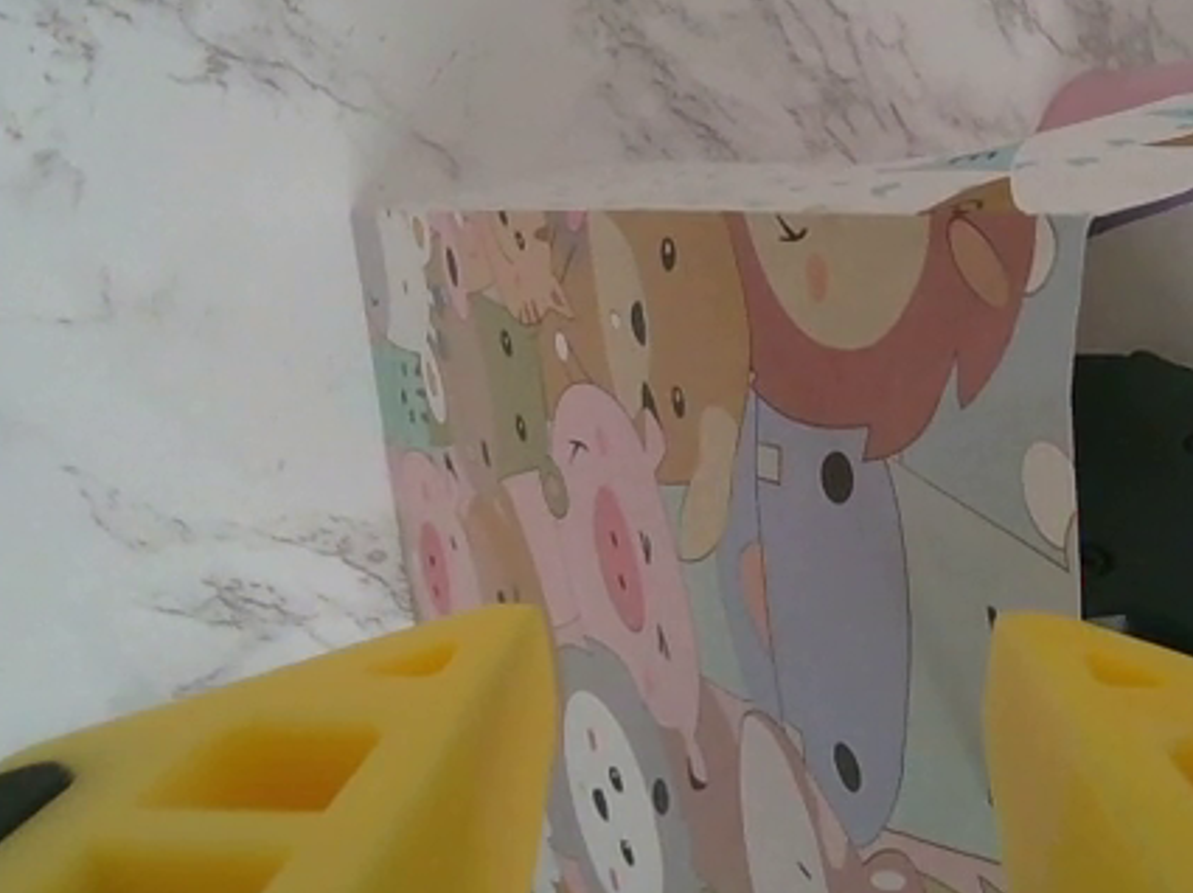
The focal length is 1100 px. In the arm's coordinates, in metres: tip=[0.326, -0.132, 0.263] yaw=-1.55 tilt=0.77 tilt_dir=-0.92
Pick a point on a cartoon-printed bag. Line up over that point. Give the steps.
Cartoon-printed bag: at (627, 377)
Where the gripper would land: (211, 368)
Error right in the picture: about 0.026 m
Error up in the picture: about 0.015 m
Picture right, in the arm's axes = (cos(yaw), sin(yaw)) = (cos(-1.55), sin(-1.55)) = (0.021, -1.000)
Picture up, in the arm's axes = (-sin(yaw), cos(yaw)) = (1.000, 0.021)
Move = error right * picture right + error up * picture up = 0.026 * (0.021, -1.000) + 0.015 * (1.000, 0.021) = (0.016, -0.026) m
Goal = tip + move = (0.326, -0.132) + (0.016, -0.026) = (0.342, -0.158) m
Length of the move = sqrt(0.016^2 + (-0.026)^2) = 0.031 m
Lined up already (within 0.02 m)? 0.031 >= 0.02, so no
